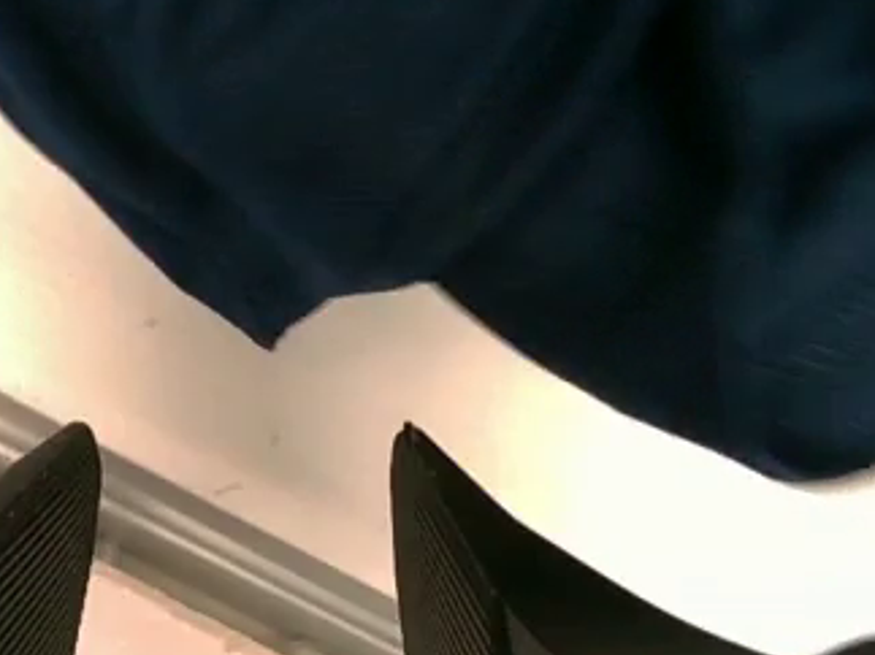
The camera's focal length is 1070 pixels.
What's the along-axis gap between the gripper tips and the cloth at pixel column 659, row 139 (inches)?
1.4 in
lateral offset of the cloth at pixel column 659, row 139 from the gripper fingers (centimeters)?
5.9 cm right
